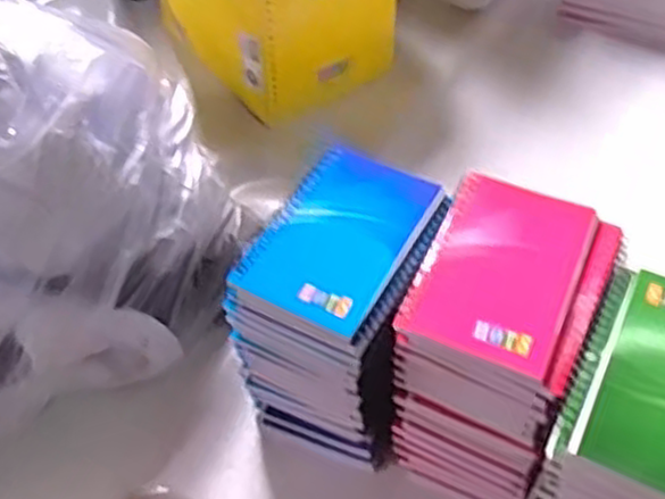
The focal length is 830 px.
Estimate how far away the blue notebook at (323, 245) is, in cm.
51.4
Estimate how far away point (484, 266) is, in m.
0.480
